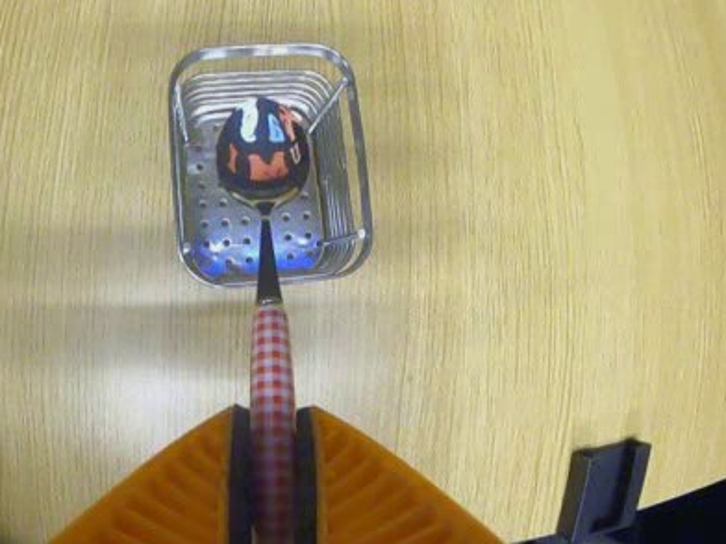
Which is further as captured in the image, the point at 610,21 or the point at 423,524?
the point at 610,21

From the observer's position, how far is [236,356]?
0.327m

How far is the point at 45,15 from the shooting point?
0.295m

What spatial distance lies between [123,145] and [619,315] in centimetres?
32.7

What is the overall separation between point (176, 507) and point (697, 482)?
0.448 metres

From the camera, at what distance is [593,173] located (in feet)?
1.195

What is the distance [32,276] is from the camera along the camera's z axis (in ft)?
0.995

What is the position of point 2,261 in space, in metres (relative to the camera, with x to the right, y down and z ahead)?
(-0.200, 0.000, 0.299)

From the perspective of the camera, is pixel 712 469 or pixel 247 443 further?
pixel 712 469

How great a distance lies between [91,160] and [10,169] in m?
0.050

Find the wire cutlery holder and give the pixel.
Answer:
[271,248]

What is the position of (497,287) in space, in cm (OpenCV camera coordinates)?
(7.9, 1.2, 35.5)

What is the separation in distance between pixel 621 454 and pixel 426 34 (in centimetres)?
33.6

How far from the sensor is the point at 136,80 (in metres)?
0.308

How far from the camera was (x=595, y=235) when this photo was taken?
0.366 meters

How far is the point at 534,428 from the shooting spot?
0.366 metres

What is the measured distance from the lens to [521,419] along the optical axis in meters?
0.364

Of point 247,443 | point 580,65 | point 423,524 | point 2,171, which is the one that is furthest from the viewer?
point 580,65
